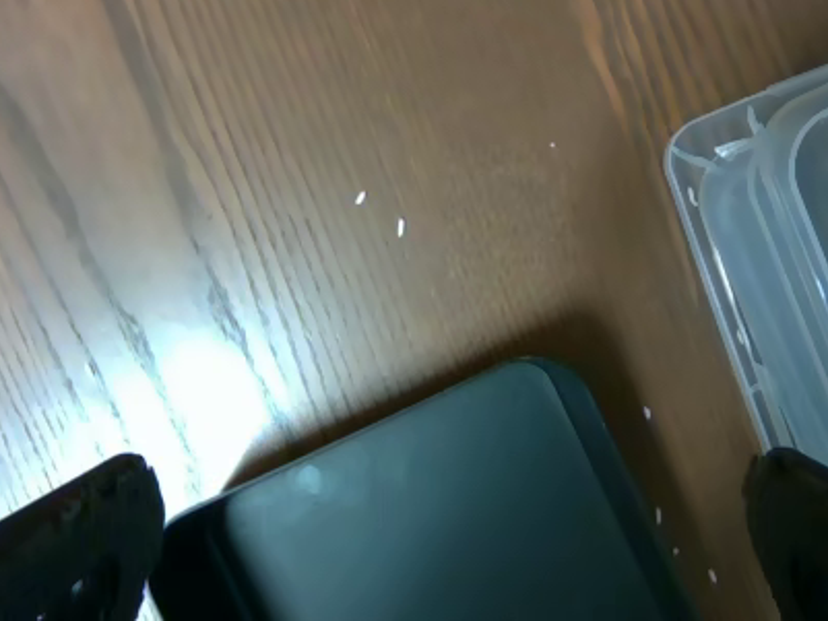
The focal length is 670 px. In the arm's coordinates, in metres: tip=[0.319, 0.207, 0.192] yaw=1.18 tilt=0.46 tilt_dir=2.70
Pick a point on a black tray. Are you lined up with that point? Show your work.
Black tray: pixel (444, 485)
Going straight down, the gripper lands at: (433, 329)
Offset right in the picture ≈ 0.005 m
Offset up in the picture ≈ -0.068 m
Picture right, in the arm's axes = (cos(yaw), sin(yaw)) = (cos(1.18), sin(1.18)) = (0.381, 0.925)
Picture up, in the arm's axes = (-sin(yaw), cos(yaw)) = (-0.925, 0.381)
Move = offset right × picture right + offset up × picture up = 0.005 × (0.381, 0.925) + (-0.068) × (-0.925, 0.381) = (0.065, -0.021) m
Goal = tip + move = (0.319, 0.207) + (0.065, -0.021) = (0.384, 0.186) m
Length of the move = √(0.065² + (-0.021)²) = 0.068 m
Lined up (within 0.02 m)? 0.068 ≥ 0.02, so no
